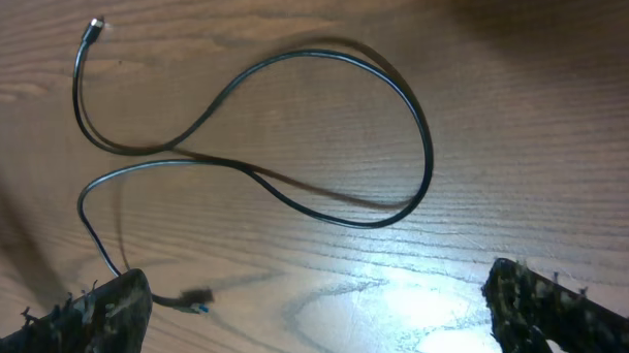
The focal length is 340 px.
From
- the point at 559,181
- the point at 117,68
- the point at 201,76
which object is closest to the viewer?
the point at 559,181

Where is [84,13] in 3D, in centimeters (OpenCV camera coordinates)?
(-22.4, -15.8, 32.0)

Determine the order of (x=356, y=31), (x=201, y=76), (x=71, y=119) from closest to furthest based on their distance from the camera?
1. (x=356, y=31)
2. (x=201, y=76)
3. (x=71, y=119)

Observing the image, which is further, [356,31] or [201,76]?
[201,76]

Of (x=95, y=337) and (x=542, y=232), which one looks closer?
(x=95, y=337)

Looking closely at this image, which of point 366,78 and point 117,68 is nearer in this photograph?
point 366,78

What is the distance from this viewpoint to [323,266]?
0.834ft

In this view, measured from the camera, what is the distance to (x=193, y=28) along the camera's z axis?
270 millimetres

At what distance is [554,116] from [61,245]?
49.8 centimetres

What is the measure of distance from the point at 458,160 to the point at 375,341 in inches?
5.66

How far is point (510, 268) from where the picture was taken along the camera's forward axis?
0.09 metres

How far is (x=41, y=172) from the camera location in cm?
38.9

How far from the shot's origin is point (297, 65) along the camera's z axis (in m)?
0.24

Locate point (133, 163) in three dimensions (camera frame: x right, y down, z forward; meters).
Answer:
(-0.176, -0.013, 0.321)

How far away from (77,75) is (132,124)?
89 millimetres

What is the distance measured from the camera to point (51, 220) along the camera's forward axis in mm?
396

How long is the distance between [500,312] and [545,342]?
11 mm

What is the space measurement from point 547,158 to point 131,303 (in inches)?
8.21

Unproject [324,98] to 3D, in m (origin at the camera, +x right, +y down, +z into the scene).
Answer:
(0.007, -0.054, 0.234)

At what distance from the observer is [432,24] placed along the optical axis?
0.20 meters

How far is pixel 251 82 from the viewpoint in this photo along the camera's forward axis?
0.26 m

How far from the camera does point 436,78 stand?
204 mm

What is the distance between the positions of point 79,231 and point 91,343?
37.8 cm
